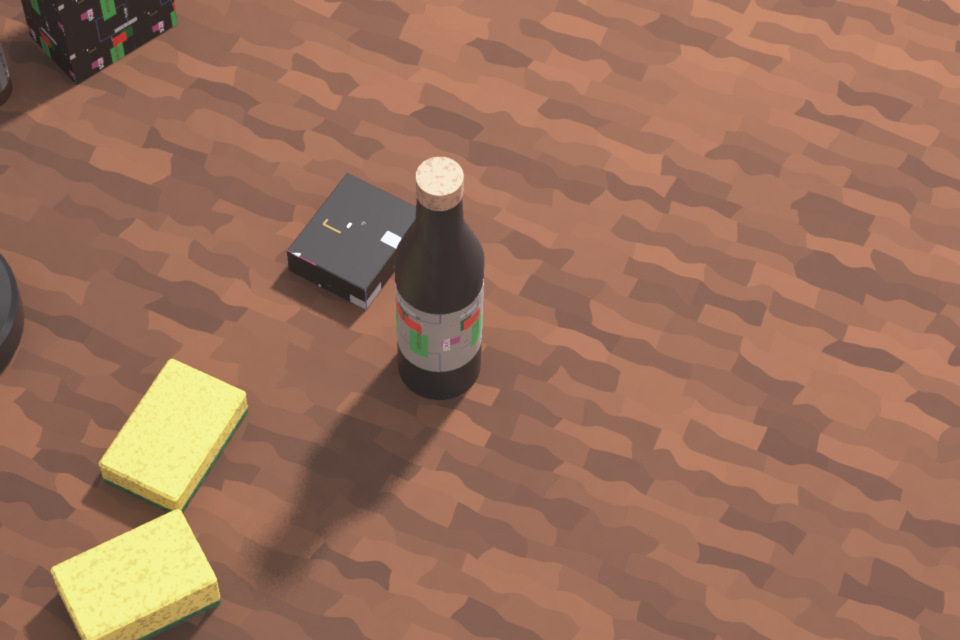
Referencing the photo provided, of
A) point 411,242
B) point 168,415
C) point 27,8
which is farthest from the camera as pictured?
point 27,8

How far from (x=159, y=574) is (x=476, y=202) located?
1.283 ft

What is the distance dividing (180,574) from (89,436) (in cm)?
15.1

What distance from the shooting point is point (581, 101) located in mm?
1636

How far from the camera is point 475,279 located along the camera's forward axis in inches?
54.33

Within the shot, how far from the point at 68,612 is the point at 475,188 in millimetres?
447

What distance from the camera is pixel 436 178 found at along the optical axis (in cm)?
130.9

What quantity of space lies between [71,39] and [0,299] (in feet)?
0.744

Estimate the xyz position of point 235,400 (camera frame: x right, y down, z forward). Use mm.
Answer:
(-171, 56, 1457)

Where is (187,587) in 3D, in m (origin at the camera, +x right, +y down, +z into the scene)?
(-0.192, 0.175, 1.369)

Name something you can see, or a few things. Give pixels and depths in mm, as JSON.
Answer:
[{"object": "sponge", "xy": [138, 582], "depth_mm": 1370}]

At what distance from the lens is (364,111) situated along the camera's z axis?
1627 millimetres

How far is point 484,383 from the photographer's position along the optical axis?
59.00 inches

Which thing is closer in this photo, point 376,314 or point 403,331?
point 403,331

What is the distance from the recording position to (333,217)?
153.9 cm

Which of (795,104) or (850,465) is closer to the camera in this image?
(850,465)

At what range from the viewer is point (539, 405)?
4.888 ft

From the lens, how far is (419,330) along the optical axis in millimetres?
1416
